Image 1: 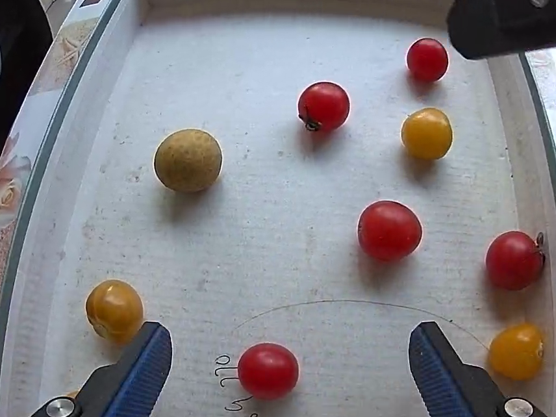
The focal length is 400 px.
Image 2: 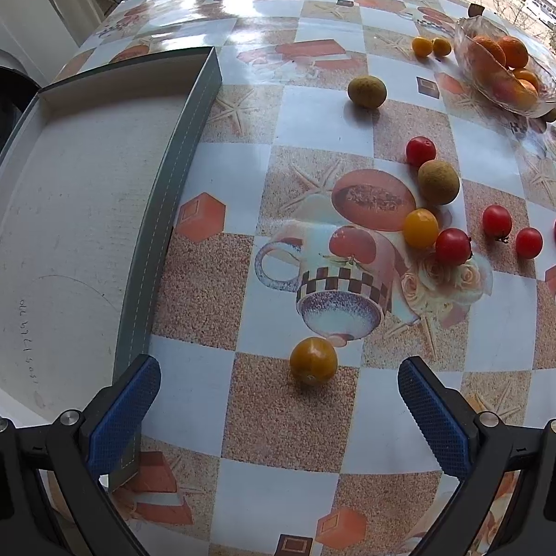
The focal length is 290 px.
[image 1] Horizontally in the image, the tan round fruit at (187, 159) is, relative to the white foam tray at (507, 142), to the left.
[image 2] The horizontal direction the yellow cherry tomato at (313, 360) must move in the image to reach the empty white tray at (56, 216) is left.
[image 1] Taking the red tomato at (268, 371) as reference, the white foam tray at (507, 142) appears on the right side in the photo.
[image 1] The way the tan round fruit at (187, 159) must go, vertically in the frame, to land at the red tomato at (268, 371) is down.
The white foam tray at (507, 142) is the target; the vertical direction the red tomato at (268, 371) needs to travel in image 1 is up.
